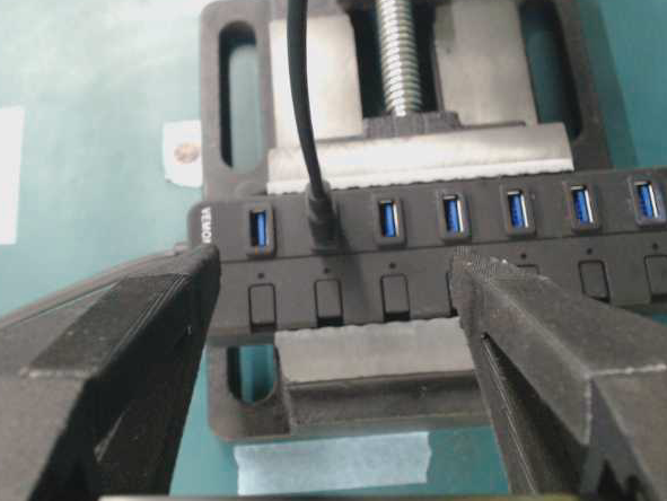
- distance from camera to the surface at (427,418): 23.2 cm
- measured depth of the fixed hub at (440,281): 22.7 cm
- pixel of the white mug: not in view
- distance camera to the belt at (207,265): not visible
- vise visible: 1
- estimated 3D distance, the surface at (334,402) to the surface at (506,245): 7.3 cm
